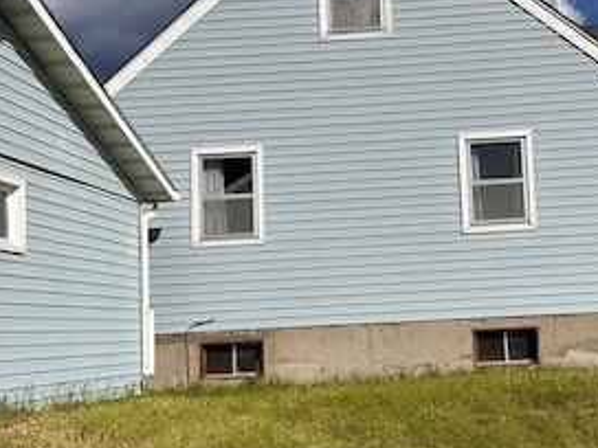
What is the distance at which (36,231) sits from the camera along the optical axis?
10.7 meters

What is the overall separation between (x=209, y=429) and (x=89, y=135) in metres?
4.81

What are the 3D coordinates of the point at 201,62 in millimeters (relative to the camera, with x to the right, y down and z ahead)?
(-1318, -2234, 13701)

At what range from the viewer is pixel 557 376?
35.2ft

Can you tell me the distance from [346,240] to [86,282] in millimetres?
3402

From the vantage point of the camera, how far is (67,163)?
1146cm

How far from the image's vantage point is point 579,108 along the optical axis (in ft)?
41.6

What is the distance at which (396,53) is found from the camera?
521 inches

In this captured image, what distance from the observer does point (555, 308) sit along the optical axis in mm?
12544

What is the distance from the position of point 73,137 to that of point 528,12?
240 inches

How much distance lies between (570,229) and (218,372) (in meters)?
5.18

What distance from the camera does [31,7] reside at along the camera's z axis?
10.1m

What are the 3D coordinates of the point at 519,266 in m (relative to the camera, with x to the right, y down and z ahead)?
(2.94, 0.57, 12.67)

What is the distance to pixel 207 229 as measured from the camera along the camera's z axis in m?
13.7

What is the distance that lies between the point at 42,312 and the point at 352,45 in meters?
5.48

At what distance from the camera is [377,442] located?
8.16m

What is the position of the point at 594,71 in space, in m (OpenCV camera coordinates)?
(3.97, -2.07, 12.66)

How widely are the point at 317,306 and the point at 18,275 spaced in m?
4.20
